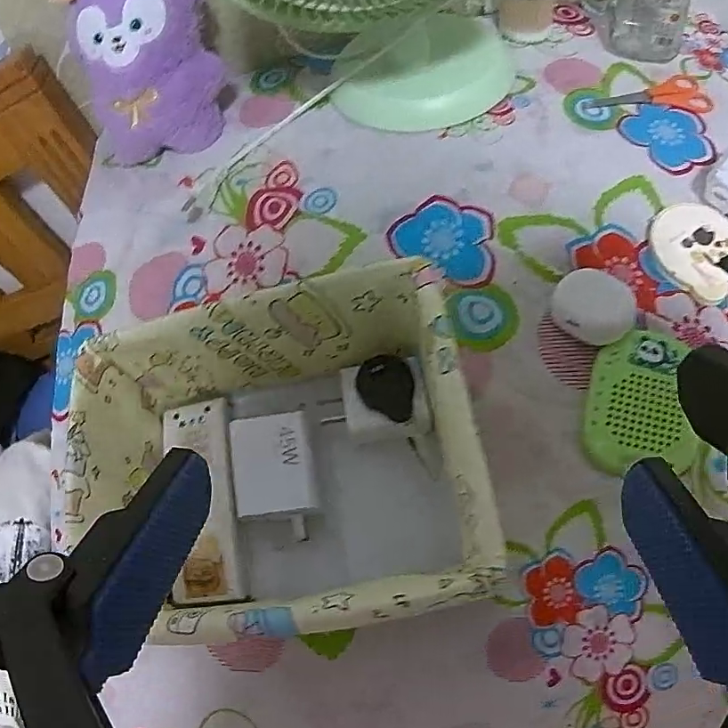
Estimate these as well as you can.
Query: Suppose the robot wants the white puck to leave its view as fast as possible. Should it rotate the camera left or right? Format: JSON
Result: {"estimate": "left"}
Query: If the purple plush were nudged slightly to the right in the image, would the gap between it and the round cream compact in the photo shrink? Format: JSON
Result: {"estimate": "yes"}
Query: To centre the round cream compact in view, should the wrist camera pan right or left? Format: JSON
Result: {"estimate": "right"}
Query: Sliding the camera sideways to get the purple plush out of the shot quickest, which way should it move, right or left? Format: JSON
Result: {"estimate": "right"}
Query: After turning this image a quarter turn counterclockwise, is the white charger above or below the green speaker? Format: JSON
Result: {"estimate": "below"}
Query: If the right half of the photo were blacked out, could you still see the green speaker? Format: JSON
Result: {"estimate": "no"}
